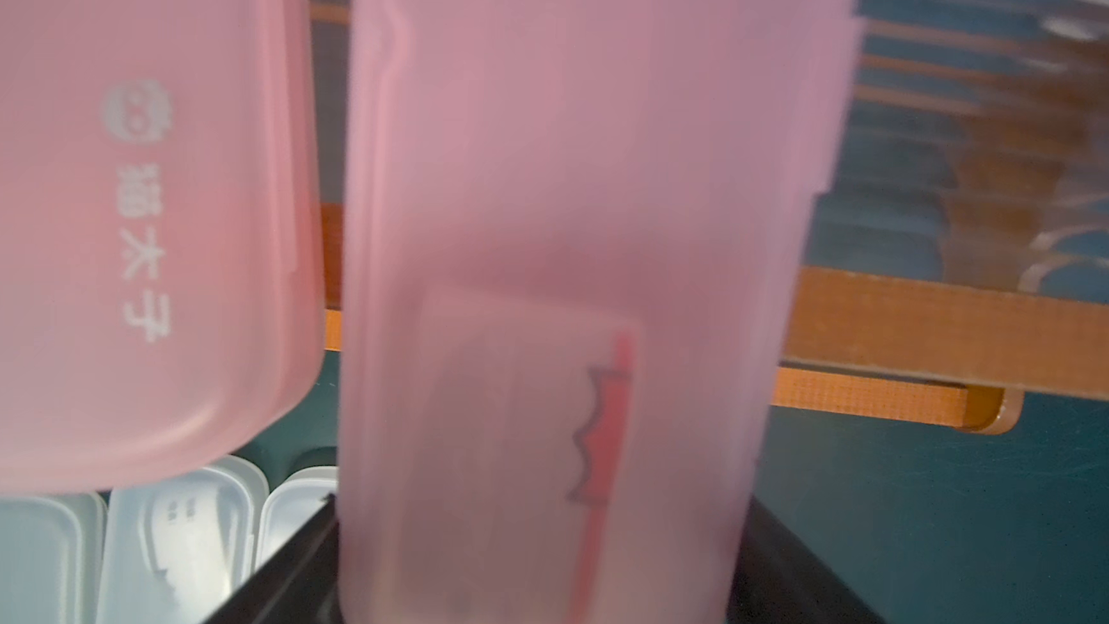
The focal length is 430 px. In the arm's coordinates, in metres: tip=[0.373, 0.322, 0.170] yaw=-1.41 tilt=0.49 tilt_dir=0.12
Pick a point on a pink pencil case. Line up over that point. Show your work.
Pink pencil case: pixel (117, 298)
Where the gripper would land: (545, 540)
Offset right in the picture: about -0.074 m
Offset up in the picture: about 0.049 m
Picture right, in the arm's axes = (cos(yaw), sin(yaw)) = (cos(-1.41), sin(-1.41)) = (0.160, -0.987)
Picture up, in the arm's axes = (-sin(yaw), cos(yaw)) = (0.987, 0.160)
Move = offset right * picture right + offset up * picture up = -0.074 * (0.160, -0.987) + 0.049 * (0.987, 0.160) = (0.037, 0.081) m
New position = tip + move = (0.373, 0.322) + (0.037, 0.081) = (0.410, 0.403) m
Distance to move = sqrt(0.037^2 + 0.081^2) = 0.089 m
Lined up already (within 0.02 m)? 0.089 >= 0.02, so no
